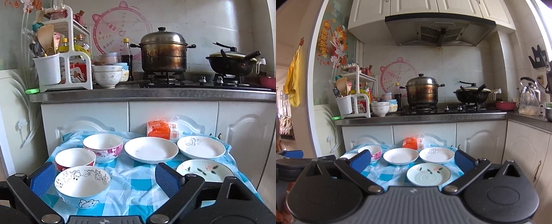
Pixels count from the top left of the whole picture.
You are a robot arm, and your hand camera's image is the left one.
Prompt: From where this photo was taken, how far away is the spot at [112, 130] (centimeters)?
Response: The depth is 81.6 cm.

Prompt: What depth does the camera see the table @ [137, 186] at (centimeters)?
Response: I'd estimate 45.1 cm.

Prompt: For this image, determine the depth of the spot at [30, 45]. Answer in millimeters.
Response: Approximately 618 mm.

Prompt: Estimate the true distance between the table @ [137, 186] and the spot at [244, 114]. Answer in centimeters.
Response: Somewhere around 67.5 cm.

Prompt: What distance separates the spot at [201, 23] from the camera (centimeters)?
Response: 121.0 cm, roughly.

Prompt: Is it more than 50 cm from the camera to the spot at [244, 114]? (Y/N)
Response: Y

